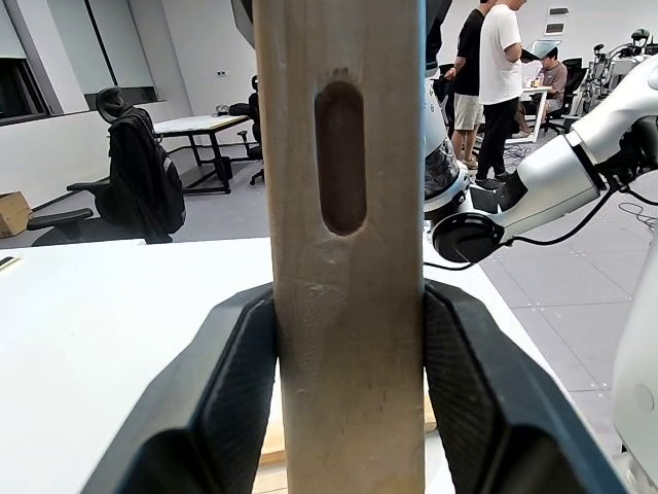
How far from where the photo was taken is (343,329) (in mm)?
80

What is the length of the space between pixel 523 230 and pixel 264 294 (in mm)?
359

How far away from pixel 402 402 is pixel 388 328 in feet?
0.069

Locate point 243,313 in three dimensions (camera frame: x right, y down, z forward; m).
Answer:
(-0.023, 0.011, 0.074)

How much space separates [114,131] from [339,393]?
169.3cm

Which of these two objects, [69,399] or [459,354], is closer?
[459,354]

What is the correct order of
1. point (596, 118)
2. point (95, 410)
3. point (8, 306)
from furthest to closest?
point (8, 306) > point (95, 410) > point (596, 118)

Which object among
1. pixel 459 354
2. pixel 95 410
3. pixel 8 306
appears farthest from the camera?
pixel 8 306

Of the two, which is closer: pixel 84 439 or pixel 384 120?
pixel 384 120

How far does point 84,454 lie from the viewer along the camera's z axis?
12.67 inches

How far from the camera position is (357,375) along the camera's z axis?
0.267 feet

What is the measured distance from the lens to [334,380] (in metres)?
0.082

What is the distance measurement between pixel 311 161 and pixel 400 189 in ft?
0.072

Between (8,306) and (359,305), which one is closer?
(359,305)

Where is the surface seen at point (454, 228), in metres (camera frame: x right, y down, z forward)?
(0.131, -0.044, 0.356)

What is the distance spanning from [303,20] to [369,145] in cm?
3.0

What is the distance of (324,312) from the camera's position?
0.259 feet

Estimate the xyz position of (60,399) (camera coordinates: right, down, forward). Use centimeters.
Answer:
(-34.7, 16.4, 38.4)

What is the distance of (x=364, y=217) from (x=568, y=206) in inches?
13.63

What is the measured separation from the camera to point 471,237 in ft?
1.175

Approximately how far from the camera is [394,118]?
7.1cm

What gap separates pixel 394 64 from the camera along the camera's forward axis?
0.070 m

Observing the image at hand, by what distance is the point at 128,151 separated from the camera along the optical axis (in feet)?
4.533
